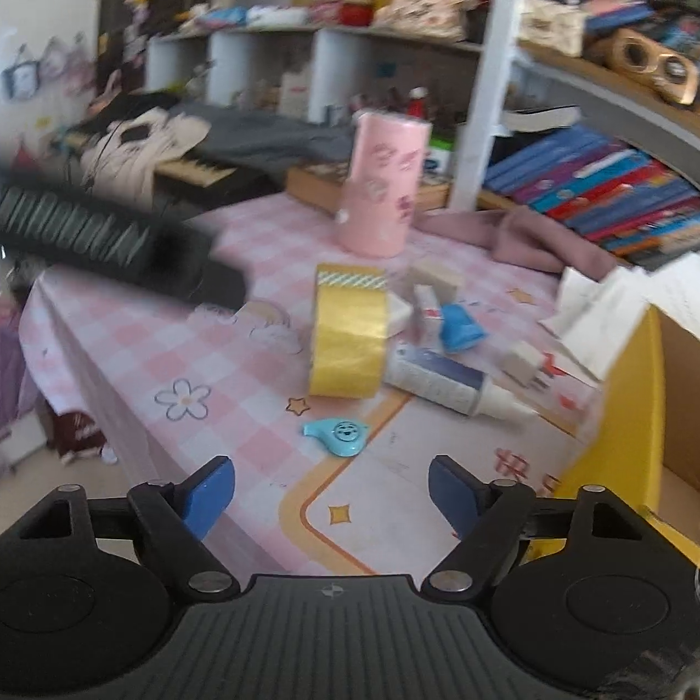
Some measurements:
From which side should air be blown at the blurred black ribbed bar to move it away from the photo's middle, right or left? Answer: right
Which would a tape measure from the camera show a smaller reading for, the blurred black ribbed bar or the white tube? Answer: the blurred black ribbed bar
Would the blurred black ribbed bar need a longer hook than the white tube to pull it in to the camera? Answer: no
Reading the scene right to left like a line of text, which comes first, the blurred black ribbed bar or the tape roll? Answer: the tape roll
